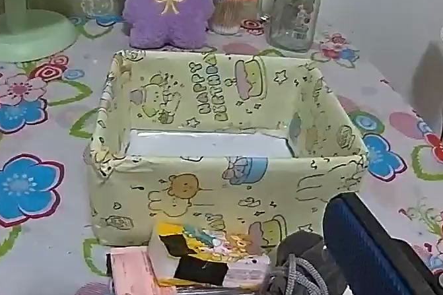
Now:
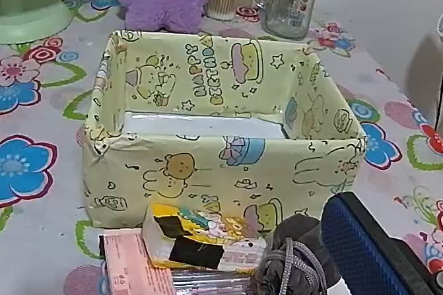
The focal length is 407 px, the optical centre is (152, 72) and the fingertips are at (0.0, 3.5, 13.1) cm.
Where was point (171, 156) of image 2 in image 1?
[175, 177]
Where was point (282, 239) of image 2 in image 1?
[286, 256]
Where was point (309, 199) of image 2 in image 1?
[312, 215]
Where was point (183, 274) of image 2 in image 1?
[188, 290]
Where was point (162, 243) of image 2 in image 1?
[167, 262]
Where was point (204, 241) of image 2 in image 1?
[209, 259]
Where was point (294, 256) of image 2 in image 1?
[297, 272]
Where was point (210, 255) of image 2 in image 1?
[215, 273]
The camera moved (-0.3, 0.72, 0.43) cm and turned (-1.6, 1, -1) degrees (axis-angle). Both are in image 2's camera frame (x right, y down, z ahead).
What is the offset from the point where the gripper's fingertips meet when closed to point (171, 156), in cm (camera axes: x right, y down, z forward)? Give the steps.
Same point in image 1: (175, 177)
Lens distortion: small
Without the rotation = (175, 177) rotated by (1.6, -1, 1) degrees = (166, 165)
Disparity in y = 165 - 156 = 9 px, too small to triangulate
Depth ~ 25.0 cm
Right of the camera = (x - centre x) * depth / focal length = (171 - 152) * 25.0 / 407 = 1.2 cm
Down from the camera = (y - centre y) * depth / focal length = (156 - 72) * 25.0 / 407 = 5.2 cm
Offset = (right, down, depth) - fingertips = (1.2, 5.2, 25.0) - (0.0, 3.5, 13.1) = (1.2, 1.7, 11.9) cm
Is that point where the fingertips would close? no
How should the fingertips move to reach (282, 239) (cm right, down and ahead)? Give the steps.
Same point in image 1: (286, 256)
Lens distortion: too large to triangulate
Depth ~ 23.4 cm
Right of the camera ~ 8.3 cm
Down from the camera ~ 10.6 cm
Offset = (right, down, depth) - fingertips = (8.3, 10.6, 23.4) - (0.0, 3.5, 13.1) = (8.3, 7.1, 10.3) cm
Is that point where the fingertips would close? no
